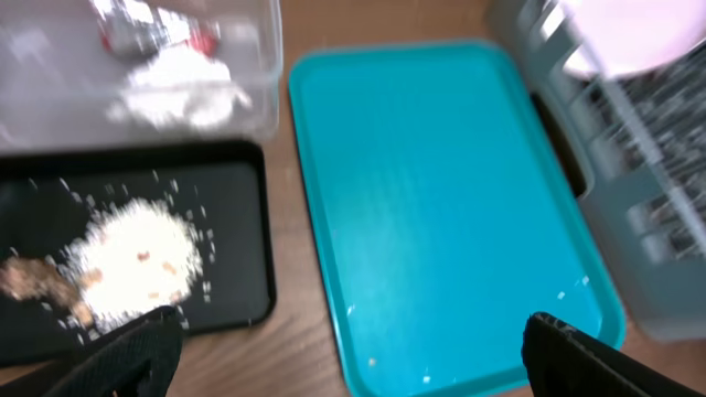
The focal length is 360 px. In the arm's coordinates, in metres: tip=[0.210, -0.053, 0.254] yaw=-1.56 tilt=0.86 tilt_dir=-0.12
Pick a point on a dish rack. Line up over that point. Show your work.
Dish rack: pixel (629, 126)
Where the gripper would land: (310, 341)
Offset right in the image ≈ 0.311 m
Offset up in the image ≈ 0.206 m
Image right, in the arm's axes = (cos(yaw), sin(yaw)) = (cos(-1.56), sin(-1.56)) = (0.011, -1.000)
Image up, in the arm's axes = (-sin(yaw), cos(yaw)) = (1.000, 0.011)
Move = offset right * image right + offset up * image up = 0.311 * (0.011, -1.000) + 0.206 * (1.000, 0.011) = (0.209, -0.309) m
New position = tip + move = (0.210, -0.053) + (0.209, -0.309) = (0.419, -0.362) m
Distance to move = sqrt(0.209^2 + (-0.309)^2) = 0.373 m
Lined up before the move (within 0.02 m)? 0.373 >= 0.02, so no
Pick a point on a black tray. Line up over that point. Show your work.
Black tray: pixel (214, 169)
Where the gripper would land: (310, 341)
Offset right in the image ≈ -0.110 m
Offset up in the image ≈ 0.170 m
Image right, in the arm's axes = (cos(yaw), sin(yaw)) = (cos(-1.56), sin(-1.56)) = (0.011, -1.000)
Image up, in the arm's axes = (-sin(yaw), cos(yaw)) = (1.000, 0.011)
Move = offset right * image right + offset up * image up = -0.110 * (0.011, -1.000) + 0.170 * (1.000, 0.011) = (0.169, 0.112) m
New position = tip + move = (0.210, -0.053) + (0.169, 0.112) = (0.379, 0.059) m
Distance to move = sqrt(0.169^2 + 0.112^2) = 0.203 m
Lined up before the move (within 0.02 m)? 0.203 >= 0.02, so no
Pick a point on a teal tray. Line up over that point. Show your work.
Teal tray: pixel (457, 248)
Where the gripper would land: (310, 341)
Offset right in the image ≈ 0.153 m
Offset up in the image ≈ 0.095 m
Image right, in the arm's axes = (cos(yaw), sin(yaw)) = (cos(-1.56), sin(-1.56)) = (0.011, -1.000)
Image up, in the arm's axes = (-sin(yaw), cos(yaw)) = (1.000, 0.011)
Move = offset right * image right + offset up * image up = 0.153 * (0.011, -1.000) + 0.095 * (1.000, 0.011) = (0.097, -0.152) m
New position = tip + move = (0.210, -0.053) + (0.097, -0.152) = (0.307, -0.205) m
Distance to move = sqrt(0.097^2 + (-0.152)^2) = 0.180 m
Lined up before the move (within 0.02 m)? 0.180 >= 0.02, so no
